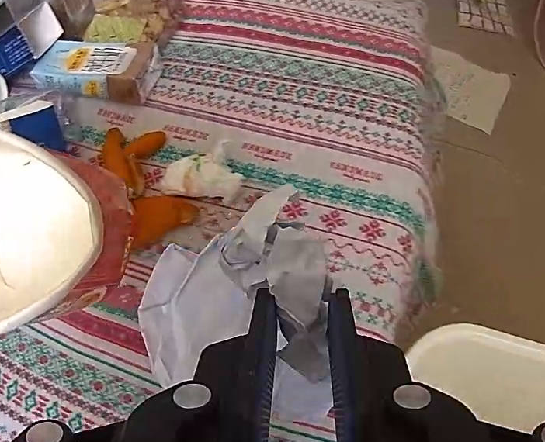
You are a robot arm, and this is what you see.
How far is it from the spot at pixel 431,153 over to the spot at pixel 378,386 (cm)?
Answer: ~35.6 cm
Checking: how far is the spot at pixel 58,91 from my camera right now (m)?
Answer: ~0.389 m
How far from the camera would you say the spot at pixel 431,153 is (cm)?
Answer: ~40.6 cm
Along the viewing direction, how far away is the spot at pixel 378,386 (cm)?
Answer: ~8.4 cm
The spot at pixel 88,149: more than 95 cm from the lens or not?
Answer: no
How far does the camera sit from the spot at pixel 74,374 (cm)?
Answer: ~28.3 cm
